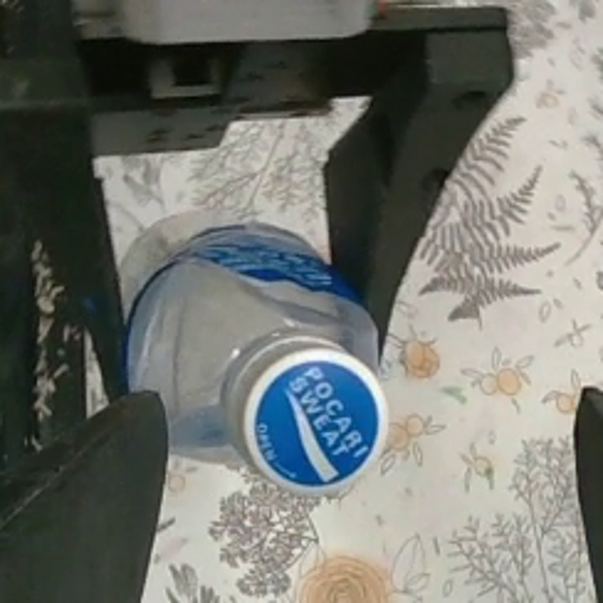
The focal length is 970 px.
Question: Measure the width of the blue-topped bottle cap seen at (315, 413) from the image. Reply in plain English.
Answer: About 3 cm.

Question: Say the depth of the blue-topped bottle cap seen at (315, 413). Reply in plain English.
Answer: I'd say 19 cm.

